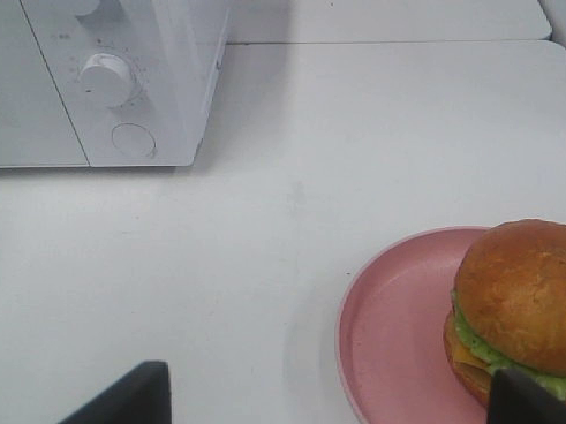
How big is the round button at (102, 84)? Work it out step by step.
Physical size ≈ 4.0 cm
Edge pixels: (89, 98), (125, 62)
Size in pixels = sqrt((125 - 89)^2 + (98 - 62)^2) = 51 px
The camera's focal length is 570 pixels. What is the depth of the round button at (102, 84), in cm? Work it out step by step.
Depth = focal length * physical size / size in pixels = 570 * 4.0 / 51 = 44.7 cm
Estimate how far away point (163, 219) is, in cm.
49.5
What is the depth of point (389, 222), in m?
0.489
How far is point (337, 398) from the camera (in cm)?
38.3
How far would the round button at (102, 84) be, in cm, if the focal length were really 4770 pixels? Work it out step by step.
Depth = focal length * physical size / size in pixels = 4770 * 4.0 / 51 = 374.1 cm
